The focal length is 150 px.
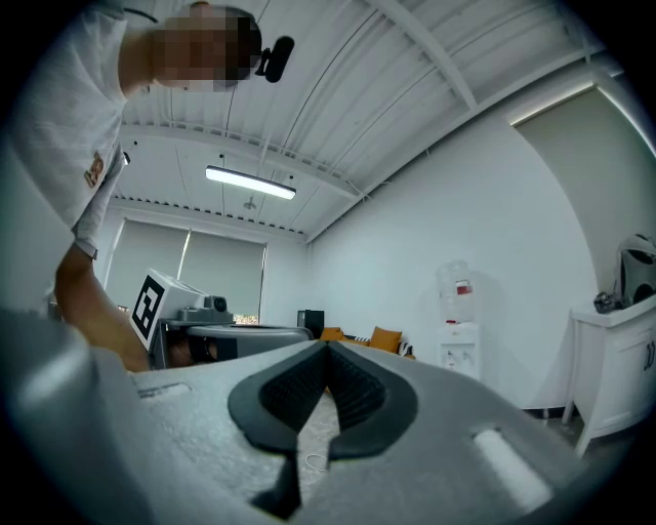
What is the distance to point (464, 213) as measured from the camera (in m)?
1.151

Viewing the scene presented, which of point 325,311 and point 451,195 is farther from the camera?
point 325,311

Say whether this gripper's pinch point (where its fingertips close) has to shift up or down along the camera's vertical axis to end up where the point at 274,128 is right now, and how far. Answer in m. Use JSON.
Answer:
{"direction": "up", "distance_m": 1.460}

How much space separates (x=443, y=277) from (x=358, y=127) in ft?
5.956

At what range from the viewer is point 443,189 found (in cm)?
134.9

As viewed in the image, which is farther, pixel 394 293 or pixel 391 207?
pixel 391 207

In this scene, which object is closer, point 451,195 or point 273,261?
point 451,195

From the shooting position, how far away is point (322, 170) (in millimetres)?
2064

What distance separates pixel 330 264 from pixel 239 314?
85.26 inches

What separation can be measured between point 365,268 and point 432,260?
3.169 ft

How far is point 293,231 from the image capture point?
3.753 metres

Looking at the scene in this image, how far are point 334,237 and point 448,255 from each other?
83.47 inches

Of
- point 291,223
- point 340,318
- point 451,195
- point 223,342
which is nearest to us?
point 223,342

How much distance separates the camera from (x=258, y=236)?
134.36 inches

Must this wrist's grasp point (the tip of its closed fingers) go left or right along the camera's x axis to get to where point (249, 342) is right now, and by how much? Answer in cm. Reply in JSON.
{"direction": "left", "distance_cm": 6.3}

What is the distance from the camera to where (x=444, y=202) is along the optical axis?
1.336 m

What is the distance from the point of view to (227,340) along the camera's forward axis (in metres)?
0.113

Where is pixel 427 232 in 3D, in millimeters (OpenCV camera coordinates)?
(1033, -318, 1477)

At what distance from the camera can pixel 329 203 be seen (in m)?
2.819

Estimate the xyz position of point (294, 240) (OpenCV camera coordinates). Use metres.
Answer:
(-0.898, -0.537, 3.750)

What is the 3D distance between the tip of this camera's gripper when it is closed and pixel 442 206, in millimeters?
1819

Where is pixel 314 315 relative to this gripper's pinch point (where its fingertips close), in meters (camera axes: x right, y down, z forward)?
(-0.315, 0.968, 2.759)

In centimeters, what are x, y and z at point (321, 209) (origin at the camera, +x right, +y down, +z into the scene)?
(-19.2, -104.7, 299.0)

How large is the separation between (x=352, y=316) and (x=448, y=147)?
8.453ft

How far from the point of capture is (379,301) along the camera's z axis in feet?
6.187

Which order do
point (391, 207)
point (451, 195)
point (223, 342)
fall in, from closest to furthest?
1. point (223, 342)
2. point (451, 195)
3. point (391, 207)

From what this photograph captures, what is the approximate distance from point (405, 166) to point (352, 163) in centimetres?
74.4
